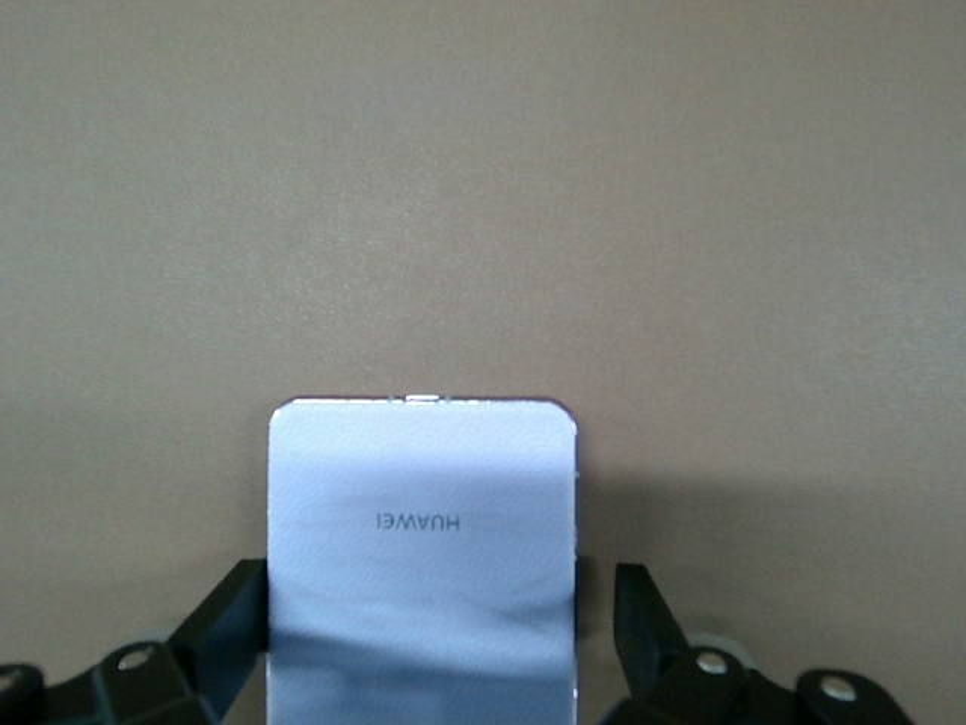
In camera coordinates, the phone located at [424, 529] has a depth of 5.5 inches.
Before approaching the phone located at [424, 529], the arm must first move 0.2 inches left and 0.9 inches up.
